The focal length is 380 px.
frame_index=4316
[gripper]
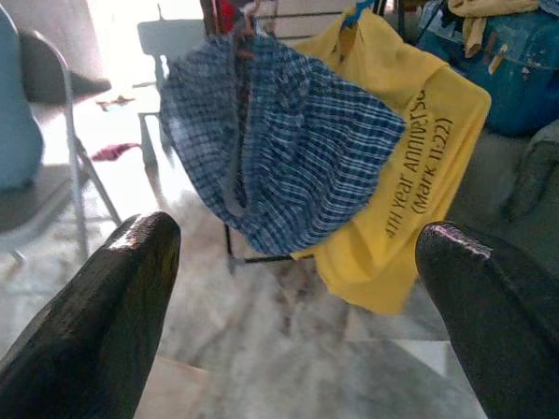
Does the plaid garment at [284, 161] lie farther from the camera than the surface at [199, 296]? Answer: No.
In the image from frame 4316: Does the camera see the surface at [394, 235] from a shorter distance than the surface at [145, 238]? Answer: No.
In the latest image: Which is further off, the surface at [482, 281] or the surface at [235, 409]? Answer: The surface at [235, 409].
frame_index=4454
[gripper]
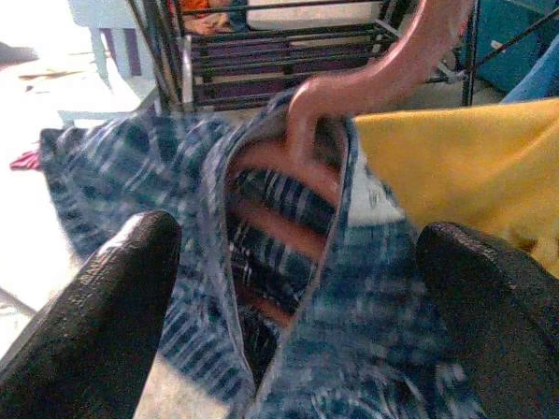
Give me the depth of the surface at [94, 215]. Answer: 14.7 cm.
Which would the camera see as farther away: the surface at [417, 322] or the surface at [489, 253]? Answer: The surface at [417, 322].
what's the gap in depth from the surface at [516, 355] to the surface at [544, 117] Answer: 6.1 cm.
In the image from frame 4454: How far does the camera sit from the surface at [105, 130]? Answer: 13.1 cm.
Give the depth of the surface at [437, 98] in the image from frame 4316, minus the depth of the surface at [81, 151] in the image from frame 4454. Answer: 36.3 cm.
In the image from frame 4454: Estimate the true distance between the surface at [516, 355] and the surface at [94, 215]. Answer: 14.2 cm.
